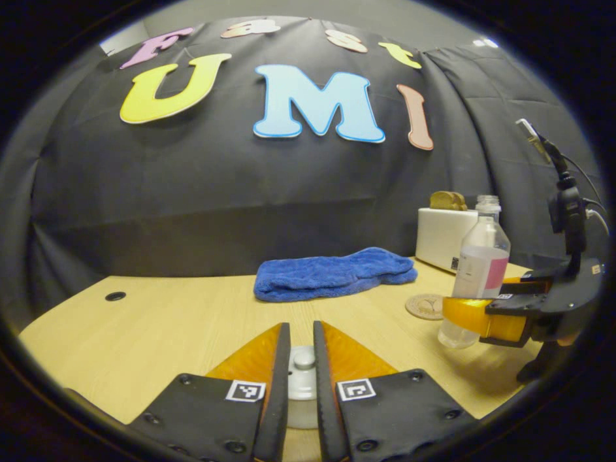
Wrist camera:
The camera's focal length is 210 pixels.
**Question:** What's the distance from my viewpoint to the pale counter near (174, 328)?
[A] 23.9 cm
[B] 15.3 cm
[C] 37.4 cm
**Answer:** A

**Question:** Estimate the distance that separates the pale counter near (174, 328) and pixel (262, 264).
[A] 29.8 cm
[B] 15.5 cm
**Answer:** A

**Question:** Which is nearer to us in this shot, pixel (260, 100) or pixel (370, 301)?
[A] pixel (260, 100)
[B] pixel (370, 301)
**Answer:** B

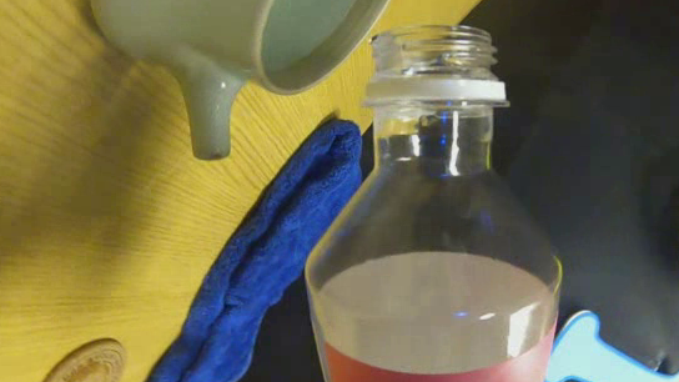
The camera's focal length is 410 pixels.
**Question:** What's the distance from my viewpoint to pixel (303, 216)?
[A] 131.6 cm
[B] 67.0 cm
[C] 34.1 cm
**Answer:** C

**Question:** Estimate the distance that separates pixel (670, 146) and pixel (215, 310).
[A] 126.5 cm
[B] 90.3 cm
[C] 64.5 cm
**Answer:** C

